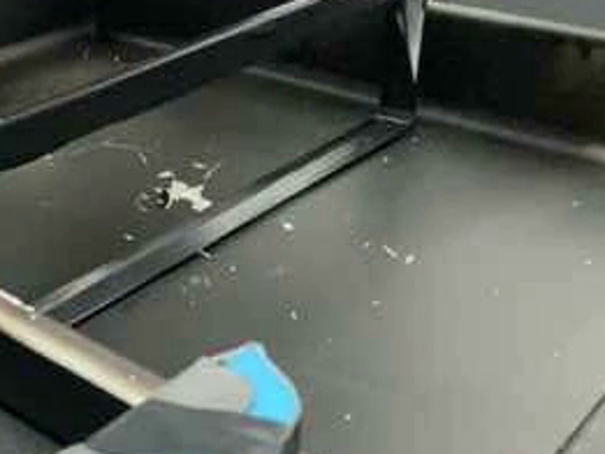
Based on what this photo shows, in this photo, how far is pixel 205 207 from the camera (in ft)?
1.26

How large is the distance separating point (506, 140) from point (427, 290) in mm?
128

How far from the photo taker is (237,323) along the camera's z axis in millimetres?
321

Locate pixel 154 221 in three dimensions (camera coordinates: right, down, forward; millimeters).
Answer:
(-54, -2, 375)

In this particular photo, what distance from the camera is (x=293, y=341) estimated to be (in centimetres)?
31.4

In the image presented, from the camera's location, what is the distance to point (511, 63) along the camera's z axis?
0.45 metres

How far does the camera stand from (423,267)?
1.169 feet

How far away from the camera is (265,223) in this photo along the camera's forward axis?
14.86 inches

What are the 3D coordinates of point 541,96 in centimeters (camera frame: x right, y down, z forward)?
(9.4, -5.2, 44.7)

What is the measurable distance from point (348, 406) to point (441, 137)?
0.619 feet

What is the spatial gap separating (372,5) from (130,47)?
182 mm

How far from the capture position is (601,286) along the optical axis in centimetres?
35.2

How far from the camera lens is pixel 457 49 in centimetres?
45.8

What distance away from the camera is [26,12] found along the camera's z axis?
21.07 inches

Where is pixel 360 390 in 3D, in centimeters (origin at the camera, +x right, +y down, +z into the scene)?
(1.6, 4.6, 29.5)

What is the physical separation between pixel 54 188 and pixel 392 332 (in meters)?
0.15
